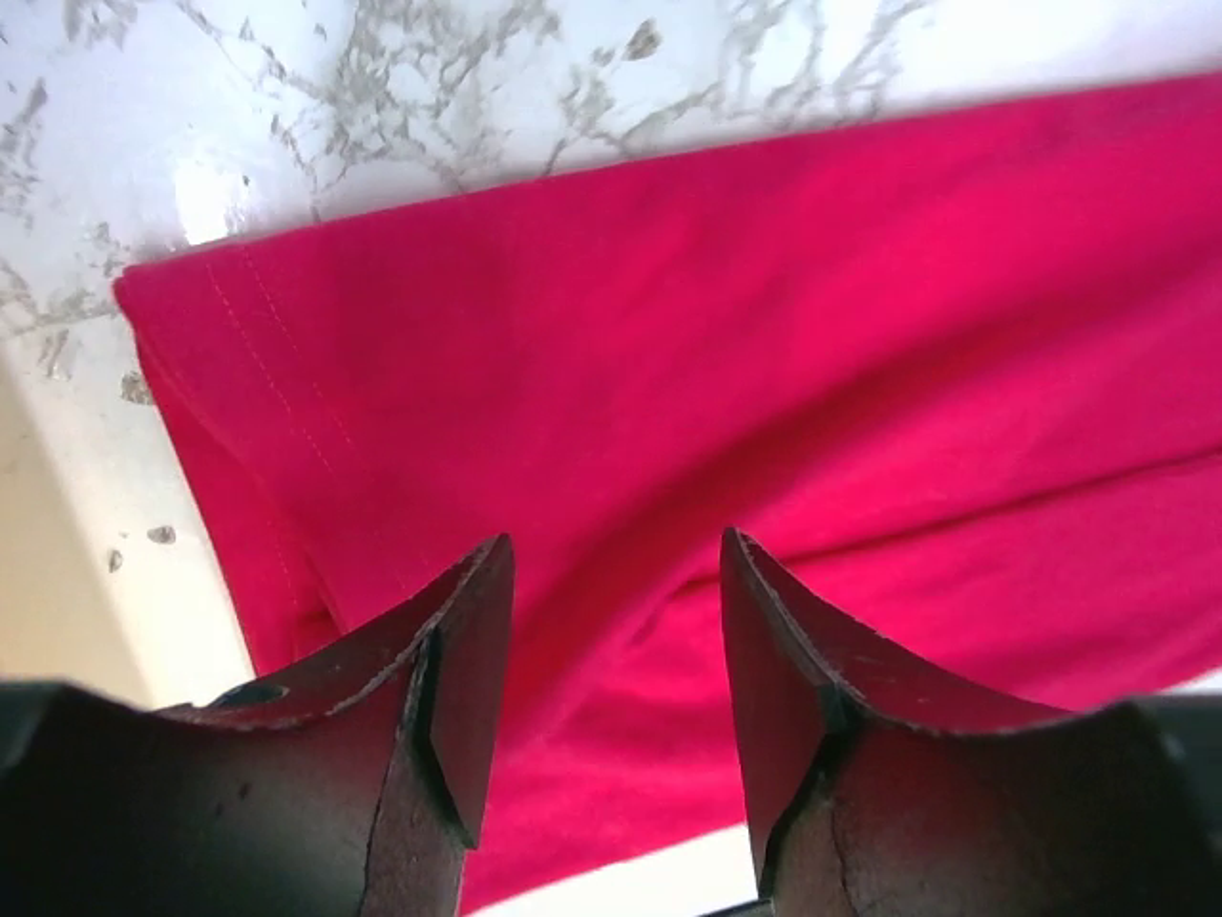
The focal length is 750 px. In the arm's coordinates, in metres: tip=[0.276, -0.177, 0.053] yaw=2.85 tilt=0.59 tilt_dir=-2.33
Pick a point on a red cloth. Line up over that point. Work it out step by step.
Red cloth: pixel (913, 352)
Where the gripper would land: (564, 477)
Gap right in the image ≈ 0.098 m
Gap up in the image ≈ 0.026 m
Image right, in the arm's axes = (cos(yaw), sin(yaw)) = (cos(2.85), sin(2.85)) = (-0.958, 0.287)
Image up, in the arm's axes = (-sin(yaw), cos(yaw)) = (-0.287, -0.958)
Move = gap right * image right + gap up * image up = 0.098 * (-0.958, 0.287) + 0.026 * (-0.287, -0.958) = (-0.101, 0.003) m
New position = tip + move = (0.276, -0.177) + (-0.101, 0.003) = (0.175, -0.174) m
Distance to move = sqrt((-0.101)^2 + 0.003^2) = 0.101 m
Lined up before moving (within 0.02 m)? 0.101 >= 0.02, so no
